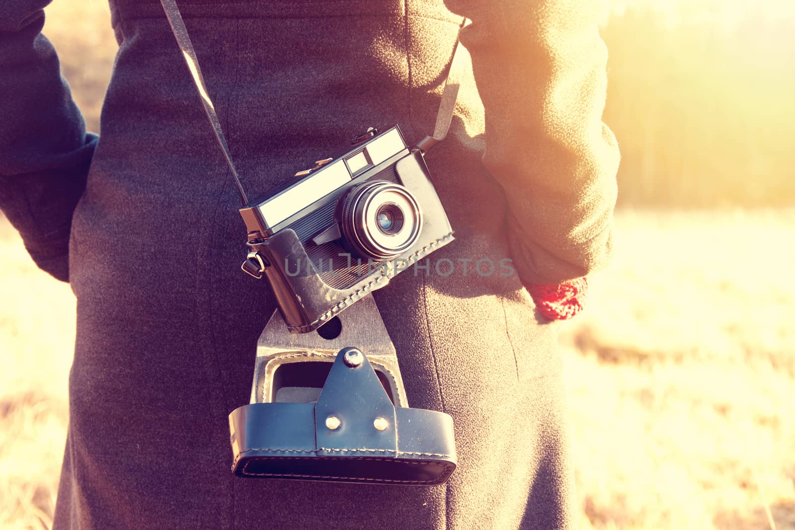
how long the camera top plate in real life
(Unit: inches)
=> around 4.3 inches
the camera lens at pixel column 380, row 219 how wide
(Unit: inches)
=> Best guess: 2.0 inches.
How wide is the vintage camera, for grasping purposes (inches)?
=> Roughly 4.7 inches.
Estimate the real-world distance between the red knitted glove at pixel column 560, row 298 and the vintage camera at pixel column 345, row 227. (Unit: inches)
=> I'd say 6.1 inches.
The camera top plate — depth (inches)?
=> Estimated at 24.6 inches.
